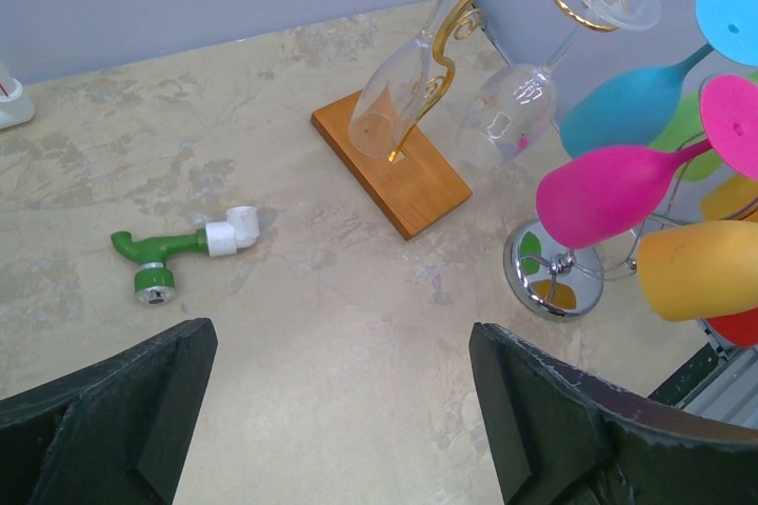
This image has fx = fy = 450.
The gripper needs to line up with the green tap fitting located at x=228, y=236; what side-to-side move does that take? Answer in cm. left by 13.8 cm
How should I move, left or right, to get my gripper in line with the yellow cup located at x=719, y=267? right
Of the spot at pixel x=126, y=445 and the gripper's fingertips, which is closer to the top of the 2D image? the gripper's fingertips
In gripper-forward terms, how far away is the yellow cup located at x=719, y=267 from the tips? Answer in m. around 0.140 m
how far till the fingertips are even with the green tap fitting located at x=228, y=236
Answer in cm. around 26.1 cm
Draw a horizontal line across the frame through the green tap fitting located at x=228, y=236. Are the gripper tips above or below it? below
